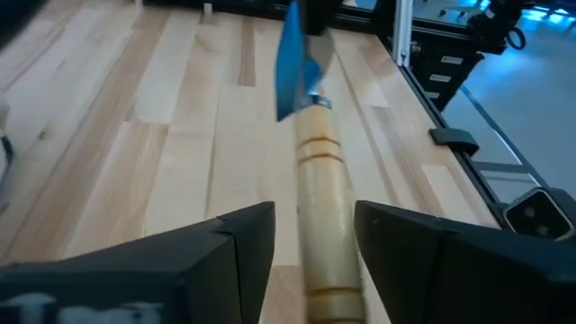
* **claw alignment to the wooden handle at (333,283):** right: 0.1in and down: 0.1in
